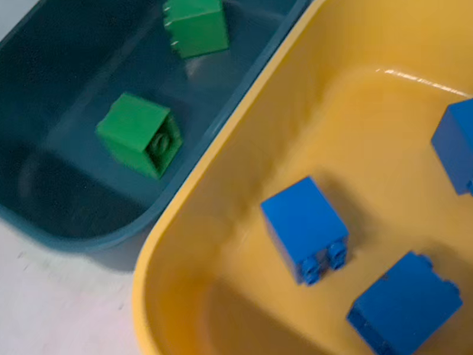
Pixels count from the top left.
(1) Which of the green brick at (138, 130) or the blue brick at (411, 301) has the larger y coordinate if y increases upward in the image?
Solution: the green brick
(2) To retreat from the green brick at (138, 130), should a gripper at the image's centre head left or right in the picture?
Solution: right
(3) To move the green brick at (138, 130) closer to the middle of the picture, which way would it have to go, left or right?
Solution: right
